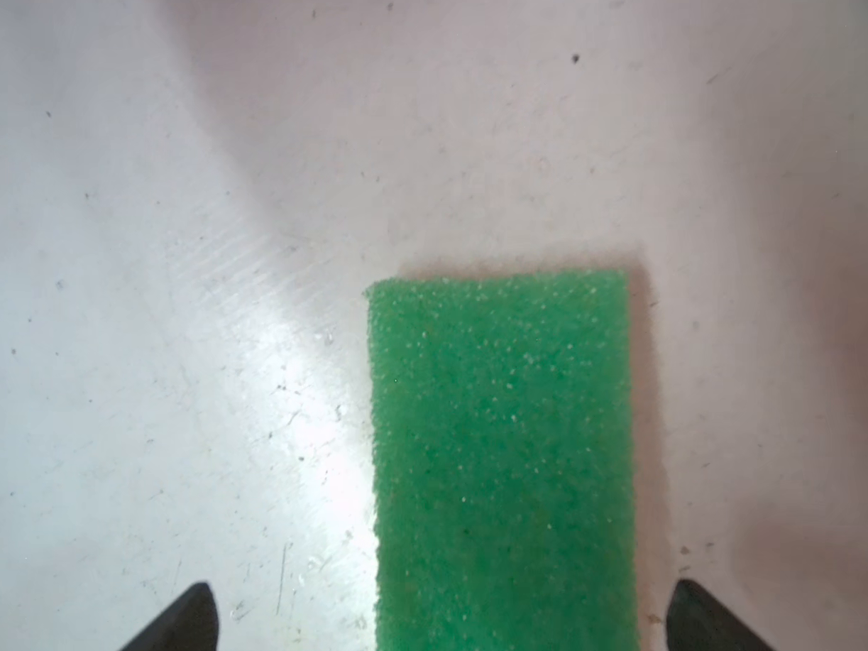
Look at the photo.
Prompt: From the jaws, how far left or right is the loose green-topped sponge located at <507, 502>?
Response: 1.9 cm to the right

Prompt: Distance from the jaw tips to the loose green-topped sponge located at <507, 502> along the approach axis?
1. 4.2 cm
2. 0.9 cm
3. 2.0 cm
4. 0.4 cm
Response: 1

